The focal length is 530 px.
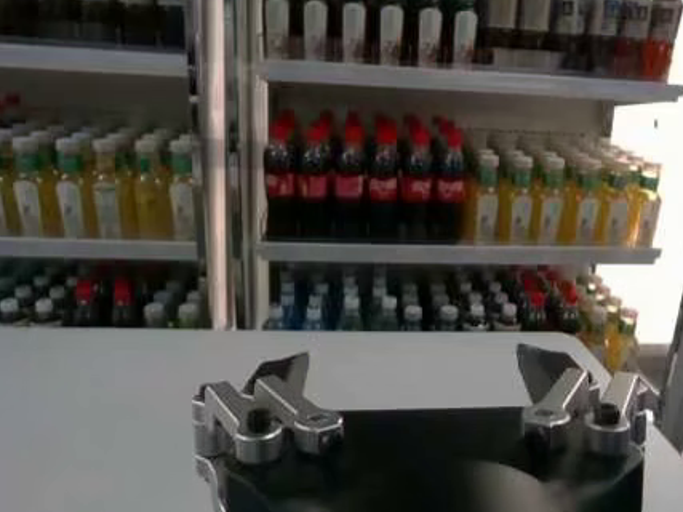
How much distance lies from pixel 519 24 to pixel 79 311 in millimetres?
1055

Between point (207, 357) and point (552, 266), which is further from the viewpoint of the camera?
point (552, 266)

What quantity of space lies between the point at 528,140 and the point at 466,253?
0.377 meters

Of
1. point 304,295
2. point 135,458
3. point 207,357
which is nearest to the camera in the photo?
point 135,458

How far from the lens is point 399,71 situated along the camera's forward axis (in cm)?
100.7

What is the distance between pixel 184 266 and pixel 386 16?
74.3 cm

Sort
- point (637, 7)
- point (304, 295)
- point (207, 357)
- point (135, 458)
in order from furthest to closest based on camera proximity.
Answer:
1. point (304, 295)
2. point (637, 7)
3. point (207, 357)
4. point (135, 458)

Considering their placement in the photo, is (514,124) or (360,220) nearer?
(360,220)

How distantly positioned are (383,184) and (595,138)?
65.1cm

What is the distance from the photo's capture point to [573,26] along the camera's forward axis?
998 millimetres

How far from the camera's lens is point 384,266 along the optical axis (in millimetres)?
1329

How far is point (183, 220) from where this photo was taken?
1092 millimetres

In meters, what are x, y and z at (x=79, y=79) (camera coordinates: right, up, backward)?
(-0.622, 0.423, -1.335)

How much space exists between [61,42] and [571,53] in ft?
3.227

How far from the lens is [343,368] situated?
0.512 m

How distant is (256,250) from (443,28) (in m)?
0.575

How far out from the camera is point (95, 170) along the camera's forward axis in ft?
3.577

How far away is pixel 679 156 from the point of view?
151.8cm

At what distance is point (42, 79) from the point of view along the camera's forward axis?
4.390ft

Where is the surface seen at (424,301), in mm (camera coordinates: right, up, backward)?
(202, -109, -1261)

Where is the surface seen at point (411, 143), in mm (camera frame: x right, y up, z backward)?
(145, 228, -1063)

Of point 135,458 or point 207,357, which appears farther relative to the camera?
point 207,357

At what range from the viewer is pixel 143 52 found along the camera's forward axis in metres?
1.003
